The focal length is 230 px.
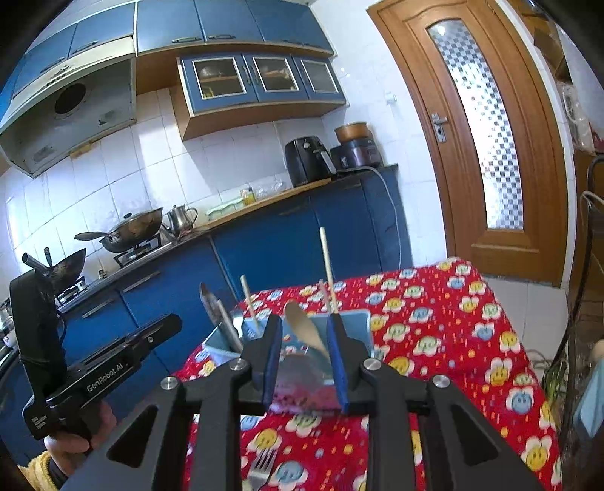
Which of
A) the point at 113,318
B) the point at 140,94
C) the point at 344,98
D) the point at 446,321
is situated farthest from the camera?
the point at 344,98

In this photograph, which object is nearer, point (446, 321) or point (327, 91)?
point (446, 321)

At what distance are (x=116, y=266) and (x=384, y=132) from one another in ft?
5.871

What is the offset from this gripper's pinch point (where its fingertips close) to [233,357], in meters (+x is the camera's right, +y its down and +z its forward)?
(-0.073, 0.063, 0.092)

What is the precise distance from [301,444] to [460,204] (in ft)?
4.735

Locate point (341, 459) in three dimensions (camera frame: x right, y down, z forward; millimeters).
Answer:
(38, 194, 165)

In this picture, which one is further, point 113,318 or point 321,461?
point 113,318

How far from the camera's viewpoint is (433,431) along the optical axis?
49 millimetres

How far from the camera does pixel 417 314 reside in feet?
1.092

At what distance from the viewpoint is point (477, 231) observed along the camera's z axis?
110.8cm

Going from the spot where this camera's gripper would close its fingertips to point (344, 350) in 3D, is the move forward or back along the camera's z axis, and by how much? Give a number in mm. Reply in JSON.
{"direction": "back", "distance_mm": 39}

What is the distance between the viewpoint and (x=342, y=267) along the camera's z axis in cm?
115.6

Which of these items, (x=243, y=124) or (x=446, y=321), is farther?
(x=243, y=124)

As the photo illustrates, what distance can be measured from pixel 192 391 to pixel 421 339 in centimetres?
30.1

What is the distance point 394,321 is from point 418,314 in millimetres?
43

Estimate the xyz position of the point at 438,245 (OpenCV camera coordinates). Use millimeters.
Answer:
(921, -115, 1383)

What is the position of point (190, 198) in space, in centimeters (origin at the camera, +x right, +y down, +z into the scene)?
(-62.2, -35.7, 114.0)

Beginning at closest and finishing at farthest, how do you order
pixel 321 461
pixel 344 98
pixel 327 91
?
pixel 321 461 < pixel 327 91 < pixel 344 98

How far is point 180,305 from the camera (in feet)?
2.337

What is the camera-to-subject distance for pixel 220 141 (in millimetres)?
1197

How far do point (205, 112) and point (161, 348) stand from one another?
102.3 cm

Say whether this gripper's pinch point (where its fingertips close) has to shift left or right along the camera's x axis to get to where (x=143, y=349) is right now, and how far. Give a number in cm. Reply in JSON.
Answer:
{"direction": "left", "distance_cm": 12.1}

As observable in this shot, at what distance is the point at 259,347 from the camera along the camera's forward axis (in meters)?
0.092

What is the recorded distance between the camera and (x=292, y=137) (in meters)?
1.470

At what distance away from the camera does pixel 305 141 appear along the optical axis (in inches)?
46.33

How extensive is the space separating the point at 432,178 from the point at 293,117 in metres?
1.028

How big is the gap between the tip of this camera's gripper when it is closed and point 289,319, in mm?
103
